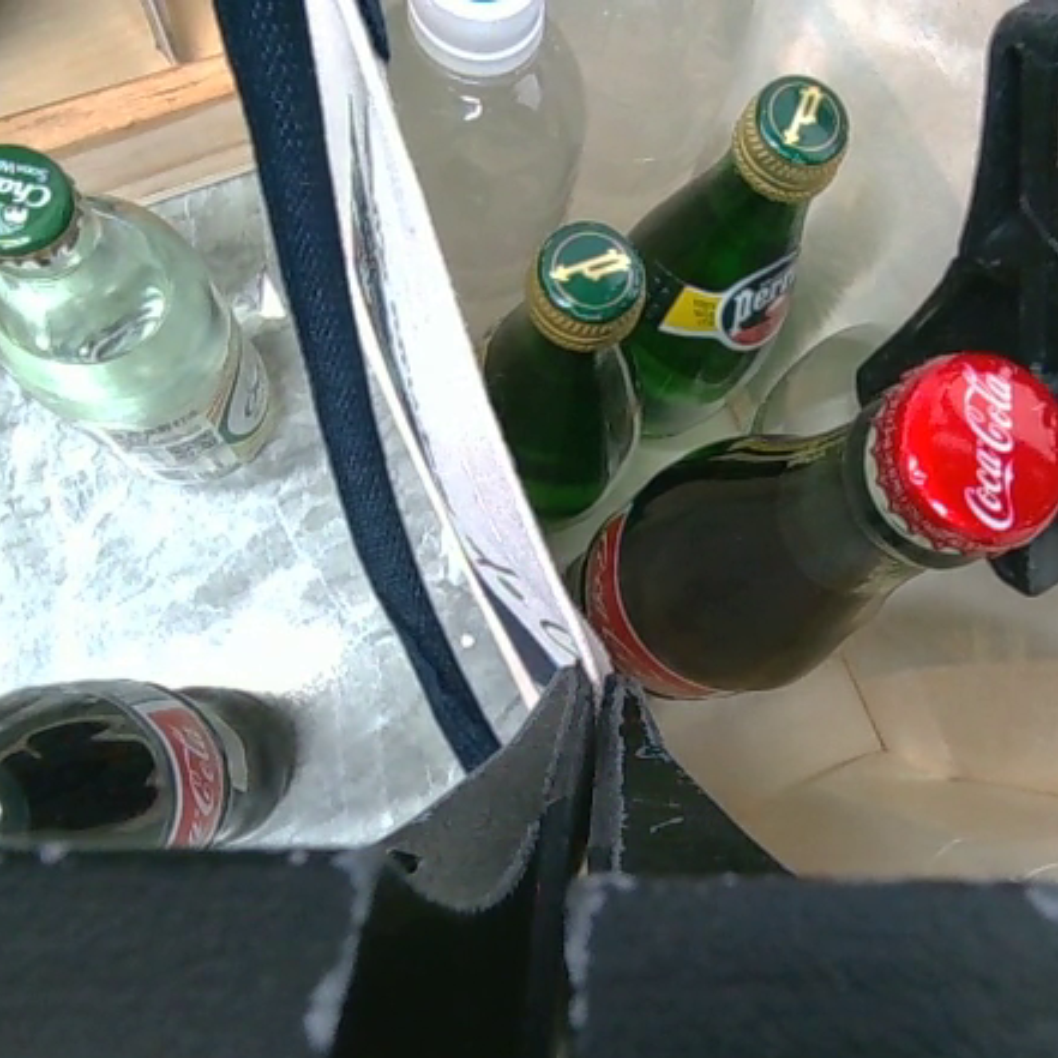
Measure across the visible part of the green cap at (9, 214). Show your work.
Physical size ≈ 2.6 cm
Edges: (9, 145), (9, 255)
Apparent size = 255 - 145 = 110 px
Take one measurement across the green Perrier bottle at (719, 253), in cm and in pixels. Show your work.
Physical size ≈ 5.4 cm
Edges: (638, 223), (793, 280)
Apparent size = √((793 - 638)² + (280 - 223)²) = 165 px
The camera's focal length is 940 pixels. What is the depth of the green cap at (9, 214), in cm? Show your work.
Depth = focal length × physical size / apparent size = 940 × 2.6 / 110 = 22.2 cm
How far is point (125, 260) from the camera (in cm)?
24.2
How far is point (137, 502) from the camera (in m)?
0.368
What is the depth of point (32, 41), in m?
0.377
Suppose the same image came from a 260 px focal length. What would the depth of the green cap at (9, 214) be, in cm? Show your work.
Depth = focal length × physical size / apparent size = 260 × 2.6 / 110 = 6.1 cm
